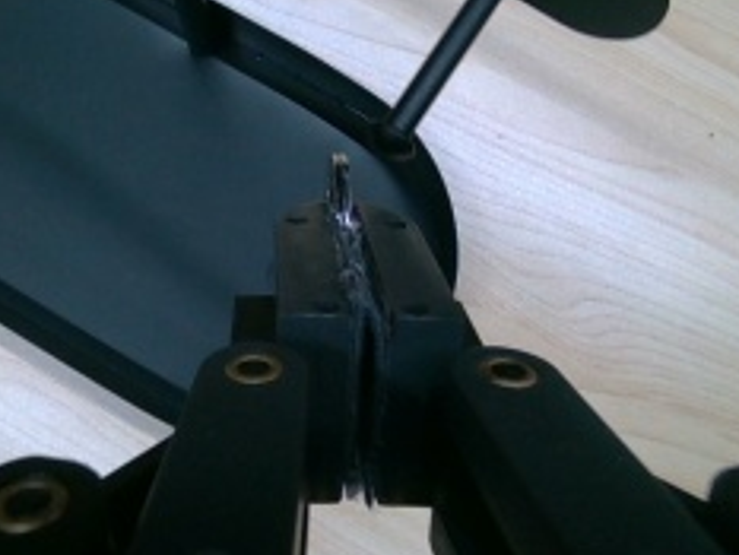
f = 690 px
Estimate depth: pixel (264, 11). Measure in centimetres. Tell me briefly. -> The picture puts pixel (264, 11) at a depth of 30.5 centimetres.
Give me the range from the camera to pixel (702, 33). Measure in centimetres. Tell me briefly. -> The camera is separated from pixel (702, 33) by 32.9 centimetres.
Could you work out the distance between pixel (122, 77) and pixel (30, 191)? Measure in centimetres. Answer in a sentence. -> A string stretched from pixel (122, 77) to pixel (30, 191) would measure 6.5 centimetres.
How far is pixel (122, 77) from me, looking through this camera? Measure in centimetres. Tell me briefly. -> The z-distance from the camera to pixel (122, 77) is 29.3 centimetres.
Checking: how far is pixel (353, 55) from my camera right now? Measure in centimetres. Tell me briefly. -> Pixel (353, 55) has a depth from the camera of 30.8 centimetres.
